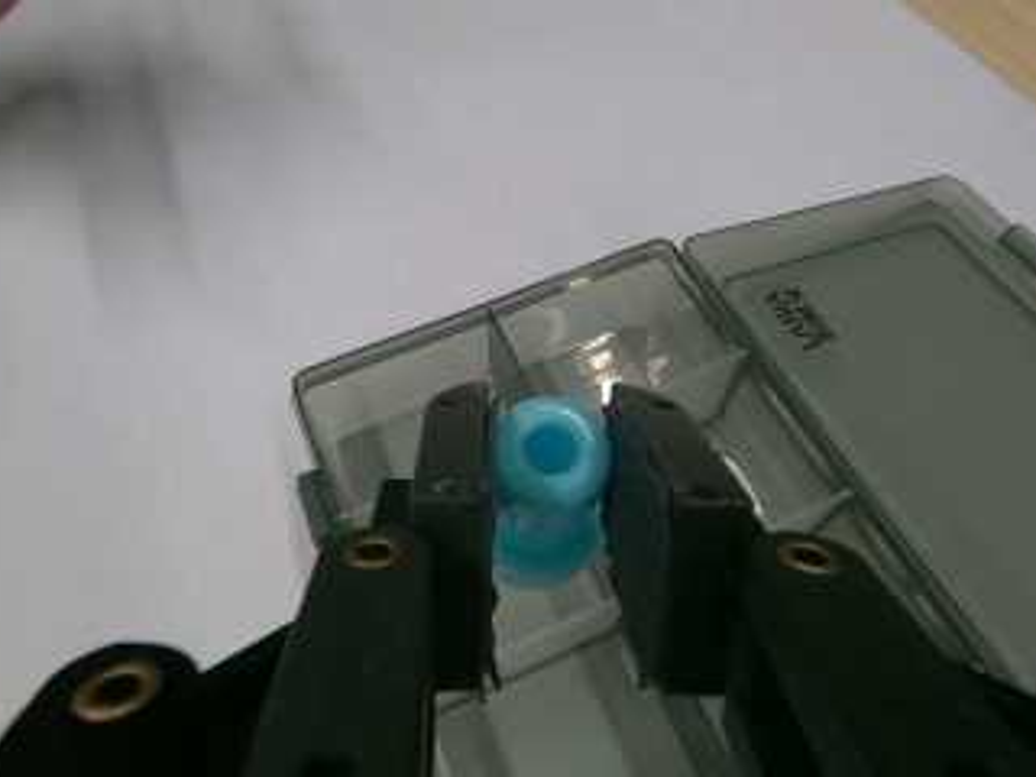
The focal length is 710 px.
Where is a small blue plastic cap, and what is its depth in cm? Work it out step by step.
Location: (551, 451)
Opposite edges: (553, 399), (553, 584)
Apparent size = 584 - 399 = 185 px
True size ≈ 2.7 cm
Depth = focal length × true size / apparent size = 710 × 2.7 / 185 = 10.4 cm
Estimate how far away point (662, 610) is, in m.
0.073
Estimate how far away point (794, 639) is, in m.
0.056
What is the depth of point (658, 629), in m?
0.074
